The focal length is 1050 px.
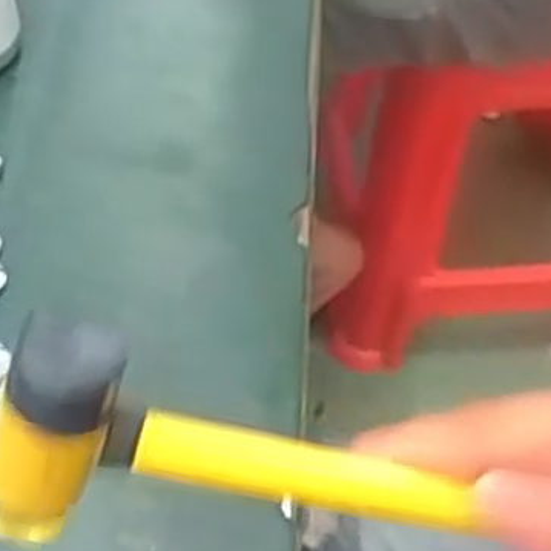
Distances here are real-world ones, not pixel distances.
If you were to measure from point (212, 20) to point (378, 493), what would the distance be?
330 mm

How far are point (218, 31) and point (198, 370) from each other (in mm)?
199

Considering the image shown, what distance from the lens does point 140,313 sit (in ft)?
1.378

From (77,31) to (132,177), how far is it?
0.101m

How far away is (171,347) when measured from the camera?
407mm

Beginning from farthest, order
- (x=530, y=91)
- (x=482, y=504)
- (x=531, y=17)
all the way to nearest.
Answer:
(x=530, y=91) → (x=531, y=17) → (x=482, y=504)

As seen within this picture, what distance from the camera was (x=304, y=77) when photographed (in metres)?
0.508

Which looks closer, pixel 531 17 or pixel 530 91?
pixel 531 17

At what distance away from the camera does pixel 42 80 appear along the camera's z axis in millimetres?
502

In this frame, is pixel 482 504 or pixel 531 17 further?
pixel 531 17

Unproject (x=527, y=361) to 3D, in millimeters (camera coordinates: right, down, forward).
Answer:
(312, 105, 1308)

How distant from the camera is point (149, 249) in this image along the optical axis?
44.2 cm

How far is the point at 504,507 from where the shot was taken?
256 mm

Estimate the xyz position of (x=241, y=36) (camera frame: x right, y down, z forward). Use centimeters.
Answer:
(-1.7, -12.1, 52.2)

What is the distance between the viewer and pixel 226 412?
39.9cm

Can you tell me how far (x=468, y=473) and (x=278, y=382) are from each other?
153 millimetres

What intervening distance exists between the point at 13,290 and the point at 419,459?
0.219m

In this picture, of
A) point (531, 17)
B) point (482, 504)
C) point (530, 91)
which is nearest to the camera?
point (482, 504)

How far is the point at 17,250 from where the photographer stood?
0.436 m

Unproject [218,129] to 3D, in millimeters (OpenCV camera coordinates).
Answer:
(-27, -68, 487)

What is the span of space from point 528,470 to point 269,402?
0.517ft

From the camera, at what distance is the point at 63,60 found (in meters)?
0.509
